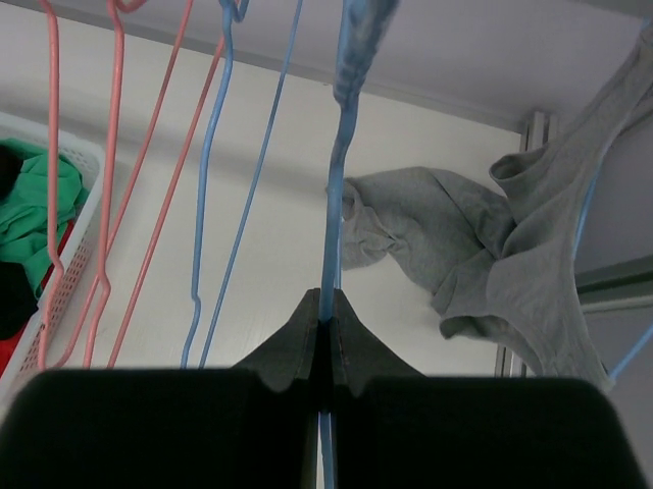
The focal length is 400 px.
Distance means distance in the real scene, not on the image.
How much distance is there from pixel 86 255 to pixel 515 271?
0.54m

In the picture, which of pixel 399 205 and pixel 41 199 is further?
pixel 399 205

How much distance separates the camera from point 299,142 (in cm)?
62.7

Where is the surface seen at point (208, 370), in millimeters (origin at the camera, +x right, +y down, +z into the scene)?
(-10, 11, 35)

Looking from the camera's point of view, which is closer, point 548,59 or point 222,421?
point 222,421

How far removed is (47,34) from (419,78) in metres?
0.61

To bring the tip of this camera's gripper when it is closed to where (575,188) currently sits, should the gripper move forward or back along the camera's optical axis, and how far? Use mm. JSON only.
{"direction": "forward", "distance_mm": 164}

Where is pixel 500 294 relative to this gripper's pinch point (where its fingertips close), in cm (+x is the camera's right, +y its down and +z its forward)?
(17.2, 2.7, 24.1)

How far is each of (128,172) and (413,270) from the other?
0.45m

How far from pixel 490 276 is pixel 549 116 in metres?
0.34

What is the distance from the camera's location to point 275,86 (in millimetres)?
649

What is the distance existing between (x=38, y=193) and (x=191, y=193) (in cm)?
19.0

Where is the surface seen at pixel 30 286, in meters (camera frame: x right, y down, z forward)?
(-0.333, 0.041, 0.441)

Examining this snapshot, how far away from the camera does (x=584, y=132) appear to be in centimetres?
32.9

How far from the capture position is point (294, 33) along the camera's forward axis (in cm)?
58.3

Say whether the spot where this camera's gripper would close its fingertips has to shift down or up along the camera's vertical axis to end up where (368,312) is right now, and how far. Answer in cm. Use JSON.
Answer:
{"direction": "down", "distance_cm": 7.2}

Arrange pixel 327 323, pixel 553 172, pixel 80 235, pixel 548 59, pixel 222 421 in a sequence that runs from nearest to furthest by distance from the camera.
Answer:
pixel 222 421 → pixel 327 323 → pixel 553 172 → pixel 80 235 → pixel 548 59

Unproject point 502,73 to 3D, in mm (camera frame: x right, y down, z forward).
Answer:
(256, -257, 577)

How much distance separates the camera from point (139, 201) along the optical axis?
591mm

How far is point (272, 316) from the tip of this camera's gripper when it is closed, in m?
0.43

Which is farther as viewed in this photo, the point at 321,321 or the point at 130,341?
the point at 130,341

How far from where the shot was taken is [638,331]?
18.49 inches

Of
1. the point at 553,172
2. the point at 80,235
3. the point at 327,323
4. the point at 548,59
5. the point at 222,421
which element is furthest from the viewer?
the point at 548,59

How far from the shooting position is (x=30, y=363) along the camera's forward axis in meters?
0.49

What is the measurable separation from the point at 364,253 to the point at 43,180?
43.0 centimetres

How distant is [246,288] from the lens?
569 mm

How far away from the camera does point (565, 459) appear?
2.9 cm
